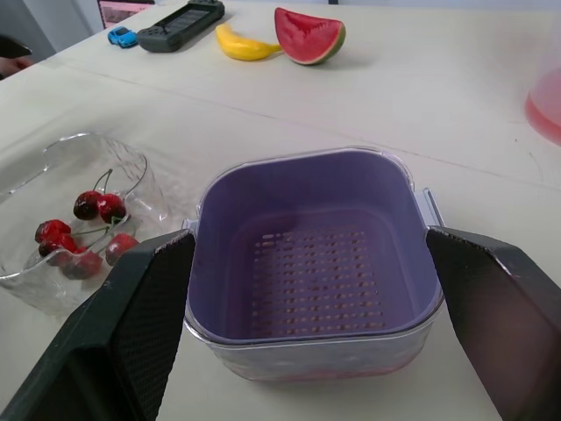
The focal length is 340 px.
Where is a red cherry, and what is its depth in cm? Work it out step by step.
Position in the image: (124, 241)
Opposite edges: (106, 258), (130, 236)
Span in the image = sqrt((130 - 106)^2 + (258 - 236)^2) = 33 px
Physical span: about 3.1 cm
Depth = focal length * physical span / span in the image = 340 * 3.1 / 33 = 31.9 cm
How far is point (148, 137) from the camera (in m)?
0.465
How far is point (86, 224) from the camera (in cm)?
37.2
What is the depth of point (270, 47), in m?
0.559
